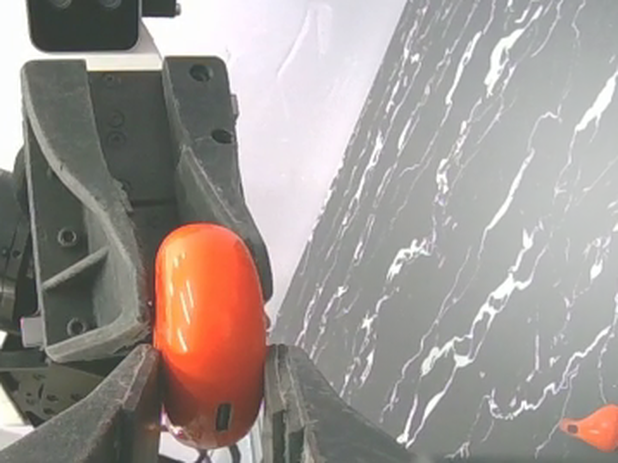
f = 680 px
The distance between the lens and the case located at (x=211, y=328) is 13.0 cm.
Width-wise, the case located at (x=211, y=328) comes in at 2.3 cm.
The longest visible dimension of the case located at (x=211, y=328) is 4.7 cm.
